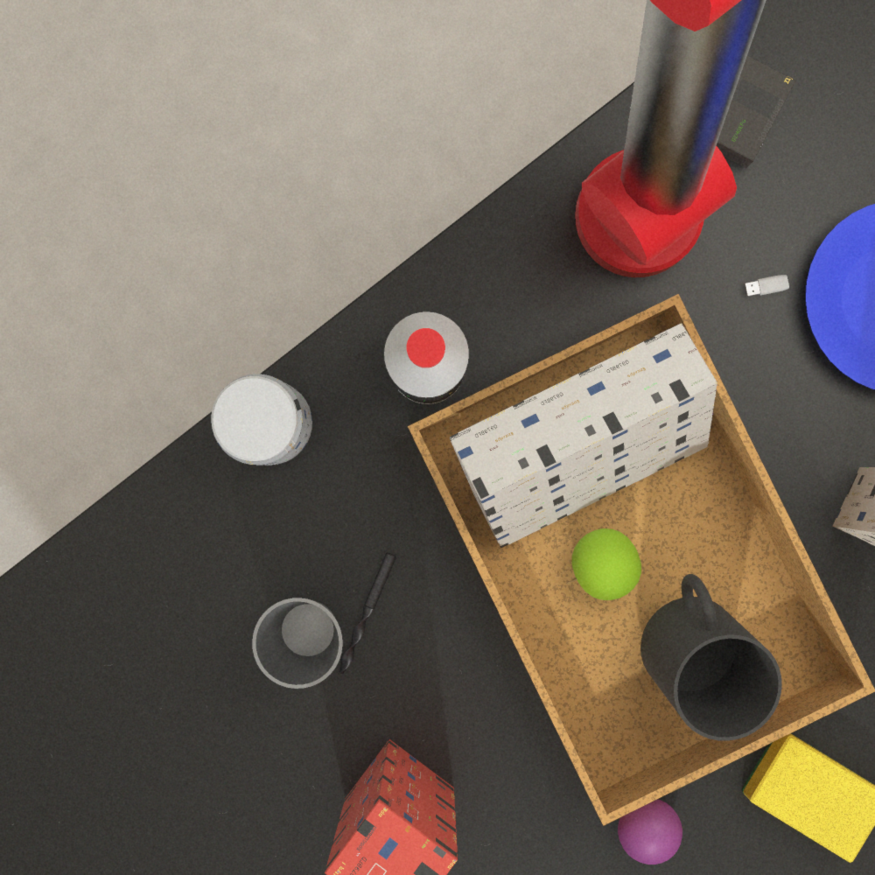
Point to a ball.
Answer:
[651,833]

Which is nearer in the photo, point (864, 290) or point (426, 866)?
point (426, 866)

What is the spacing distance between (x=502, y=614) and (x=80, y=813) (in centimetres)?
43.2

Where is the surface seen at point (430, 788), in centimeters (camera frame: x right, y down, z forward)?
(-0.6, 30.2, 109.8)

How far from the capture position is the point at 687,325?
1.101m

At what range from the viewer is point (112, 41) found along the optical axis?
212.9 centimetres

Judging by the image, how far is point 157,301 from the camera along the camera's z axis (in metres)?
2.119

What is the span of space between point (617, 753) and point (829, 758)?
0.187 metres

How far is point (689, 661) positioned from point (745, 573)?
0.321 ft

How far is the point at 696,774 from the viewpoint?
42.99 inches

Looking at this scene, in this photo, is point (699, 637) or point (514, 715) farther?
point (514, 715)

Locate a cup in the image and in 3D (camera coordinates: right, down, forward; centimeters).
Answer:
[297,642], at (-12.7, 18.7, 116.5)

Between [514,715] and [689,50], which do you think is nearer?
[689,50]

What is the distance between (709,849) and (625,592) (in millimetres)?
258

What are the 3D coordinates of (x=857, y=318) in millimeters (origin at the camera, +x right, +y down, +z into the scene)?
(385, -109, 1172)

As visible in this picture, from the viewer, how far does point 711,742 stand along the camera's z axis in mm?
1146

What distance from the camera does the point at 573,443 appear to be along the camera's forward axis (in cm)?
100.6

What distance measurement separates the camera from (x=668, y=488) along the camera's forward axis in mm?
1169

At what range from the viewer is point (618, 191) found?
1.022 m
